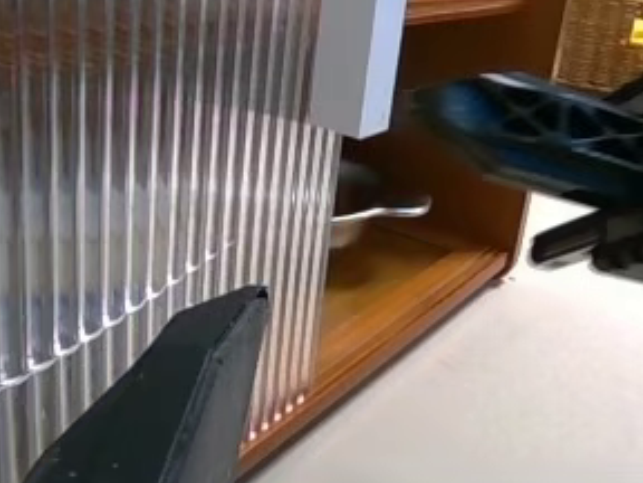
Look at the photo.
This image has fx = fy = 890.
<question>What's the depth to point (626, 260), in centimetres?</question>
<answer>24.2</answer>
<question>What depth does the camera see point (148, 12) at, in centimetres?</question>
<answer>21.9</answer>
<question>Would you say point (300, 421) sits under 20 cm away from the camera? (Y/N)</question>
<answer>N</answer>
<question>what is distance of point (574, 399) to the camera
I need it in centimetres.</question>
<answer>41.8</answer>
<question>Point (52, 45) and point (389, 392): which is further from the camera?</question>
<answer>point (389, 392)</answer>
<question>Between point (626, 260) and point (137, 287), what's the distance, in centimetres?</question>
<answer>13.5</answer>
